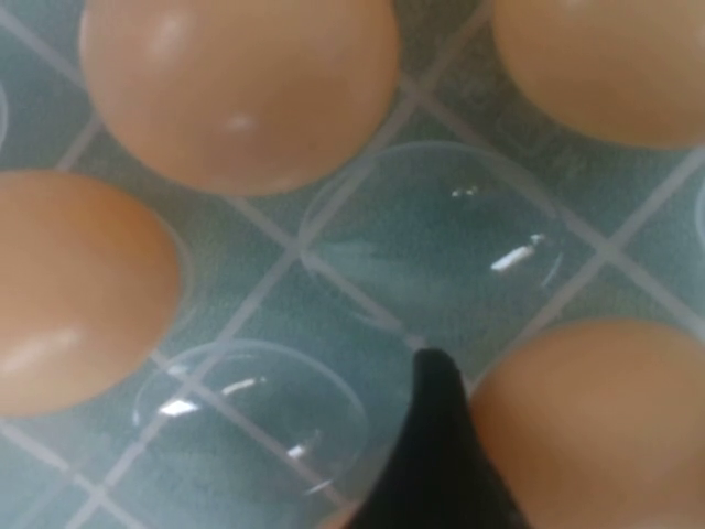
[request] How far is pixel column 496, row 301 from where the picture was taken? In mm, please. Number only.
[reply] 136
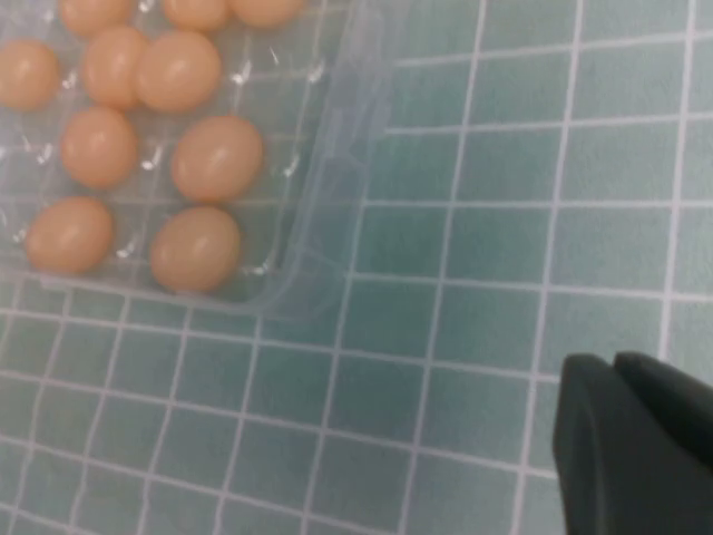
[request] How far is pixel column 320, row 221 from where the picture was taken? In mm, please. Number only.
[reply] 356
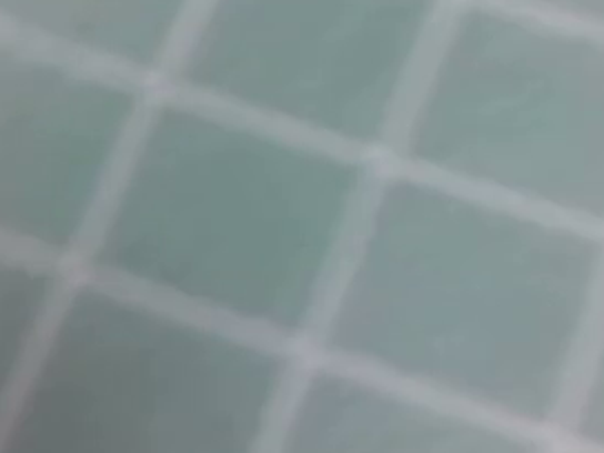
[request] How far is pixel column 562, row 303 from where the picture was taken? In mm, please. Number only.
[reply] 253
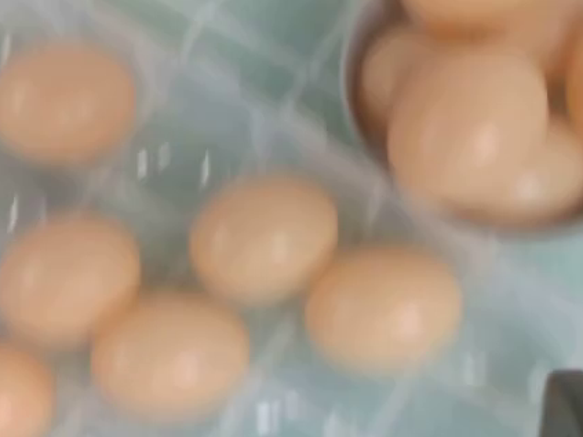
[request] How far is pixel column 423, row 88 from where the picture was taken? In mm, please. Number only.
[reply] 249
